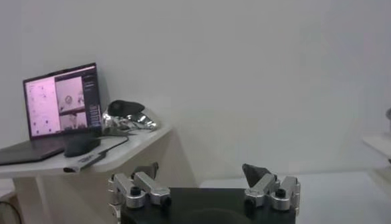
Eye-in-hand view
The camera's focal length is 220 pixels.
how much deeper in the frame is the laptop at (59, 99) than the surface at (190, 19)
Answer in centimetres.
11.2 centimeters

how much deeper in the frame is the surface at (4, 116) than the surface at (248, 68)
Answer in centimetres.
25.3 centimeters

Roughly how far is the surface at (311, 135) from the laptop at (59, 99) in the actual scene? Answer in centimetres.
85.6 centimeters

What depth would a depth sensor at the camera report for the surface at (311, 135)? Answer in centimetres.
64.8 centimeters

Calculate the distance from the surface at (237, 147) to the surface at (248, 68). Answer in centimetres.
25.0 centimeters

How far away from the viewer does the surface at (237, 147) sit? Answer in centimetres.
70.3 centimeters

